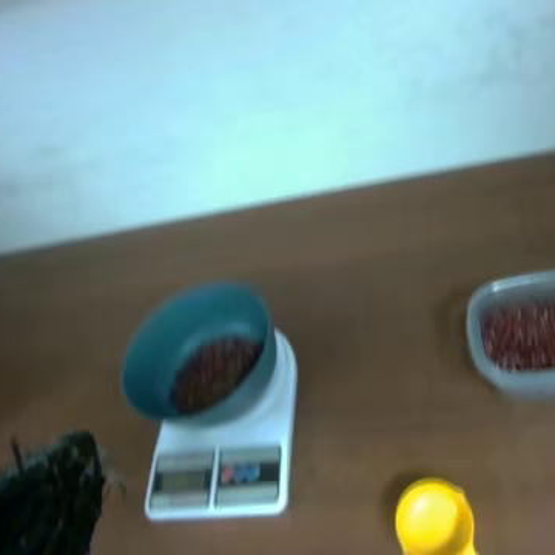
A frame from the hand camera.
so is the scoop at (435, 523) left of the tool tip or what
no
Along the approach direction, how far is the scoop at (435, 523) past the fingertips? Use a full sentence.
Projected onto the approach axis, the distance from the fingertips to the scoop at (435, 523) comes to 0.227 meters.
